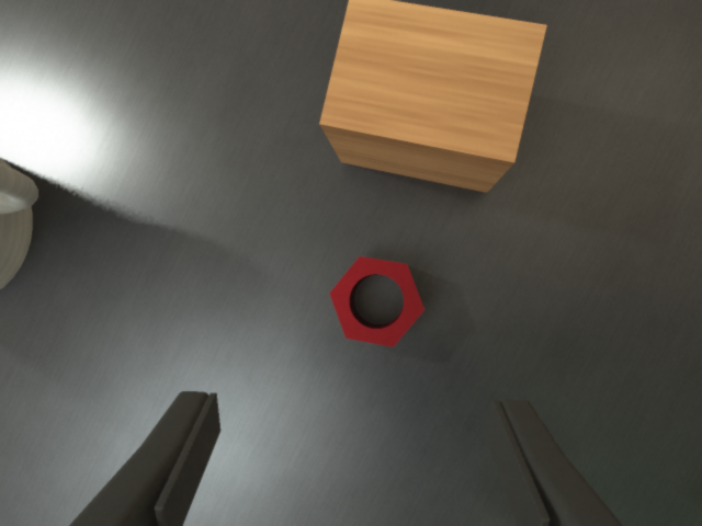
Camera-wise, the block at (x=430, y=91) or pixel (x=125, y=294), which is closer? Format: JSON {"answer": "block at (x=430, y=91)"}
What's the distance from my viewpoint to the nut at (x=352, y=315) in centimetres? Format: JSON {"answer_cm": 17.7}
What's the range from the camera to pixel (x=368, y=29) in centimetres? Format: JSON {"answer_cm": 14.7}
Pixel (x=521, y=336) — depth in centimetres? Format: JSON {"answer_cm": 18.6}
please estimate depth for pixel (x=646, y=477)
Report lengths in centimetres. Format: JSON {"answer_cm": 17.8}
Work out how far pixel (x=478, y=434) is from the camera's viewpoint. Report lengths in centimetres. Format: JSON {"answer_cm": 18.6}
